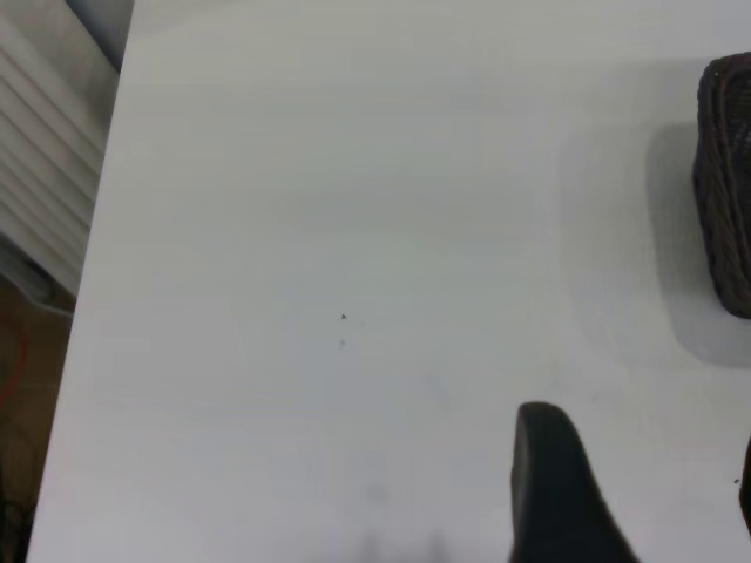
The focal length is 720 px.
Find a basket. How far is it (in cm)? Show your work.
Position in the image: (728, 188)
Edges: (721, 58), (721, 303)
Size in pixels = 303 − 58 = 245 px
Physical size ≈ 17.1 cm
Depth = focal length × physical size / size in pixels = 720 × 17.1 / 245 = 50.3 cm
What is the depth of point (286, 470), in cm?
51.3
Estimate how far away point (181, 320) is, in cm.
56.0
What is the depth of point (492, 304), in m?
0.546
